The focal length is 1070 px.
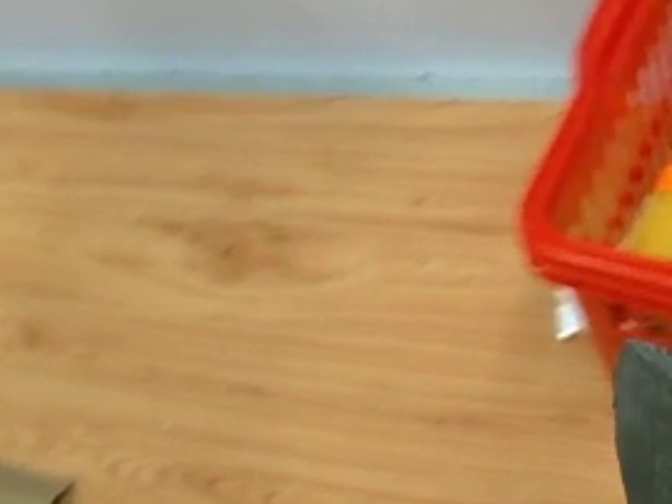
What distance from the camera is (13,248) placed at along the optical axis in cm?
83.2

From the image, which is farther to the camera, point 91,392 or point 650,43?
point 91,392

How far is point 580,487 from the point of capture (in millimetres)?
618

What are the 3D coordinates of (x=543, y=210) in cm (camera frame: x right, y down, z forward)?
(8.3, -1.7, 43.4)

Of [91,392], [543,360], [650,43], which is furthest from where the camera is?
[91,392]

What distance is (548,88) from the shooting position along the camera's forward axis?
78.6cm

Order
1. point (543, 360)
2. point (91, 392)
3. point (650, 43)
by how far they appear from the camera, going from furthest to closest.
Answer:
point (91, 392) > point (543, 360) > point (650, 43)

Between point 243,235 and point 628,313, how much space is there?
14.92 inches

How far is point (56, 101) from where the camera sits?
91.6 cm

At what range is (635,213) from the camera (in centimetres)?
51.2

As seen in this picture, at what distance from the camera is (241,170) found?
2.683 ft

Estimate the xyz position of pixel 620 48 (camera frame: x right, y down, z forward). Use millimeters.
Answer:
(126, -90, 479)

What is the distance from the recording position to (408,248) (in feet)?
2.43

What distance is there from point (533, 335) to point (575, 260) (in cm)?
26.6

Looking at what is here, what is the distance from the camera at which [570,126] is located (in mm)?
453

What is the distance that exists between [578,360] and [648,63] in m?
0.22

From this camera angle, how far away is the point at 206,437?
2.282 ft

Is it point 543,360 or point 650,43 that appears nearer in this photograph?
point 650,43

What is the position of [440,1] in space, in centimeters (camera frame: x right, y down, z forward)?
(7.5, -18.0, 77.0)

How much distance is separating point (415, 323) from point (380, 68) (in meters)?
0.23

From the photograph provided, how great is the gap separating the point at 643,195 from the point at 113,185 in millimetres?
459

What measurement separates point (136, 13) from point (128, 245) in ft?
0.65
